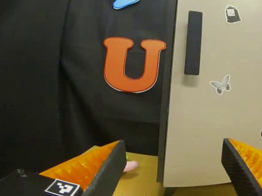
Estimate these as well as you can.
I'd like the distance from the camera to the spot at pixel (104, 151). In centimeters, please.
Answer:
14.3 cm
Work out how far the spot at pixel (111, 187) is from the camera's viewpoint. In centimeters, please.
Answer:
12.0 cm
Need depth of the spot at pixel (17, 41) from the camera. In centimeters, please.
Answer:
74.0 cm
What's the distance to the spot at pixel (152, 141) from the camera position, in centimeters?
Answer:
91.2 cm
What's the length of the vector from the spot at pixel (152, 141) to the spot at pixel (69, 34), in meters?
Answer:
0.726 m
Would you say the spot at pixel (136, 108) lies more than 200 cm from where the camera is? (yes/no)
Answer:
no
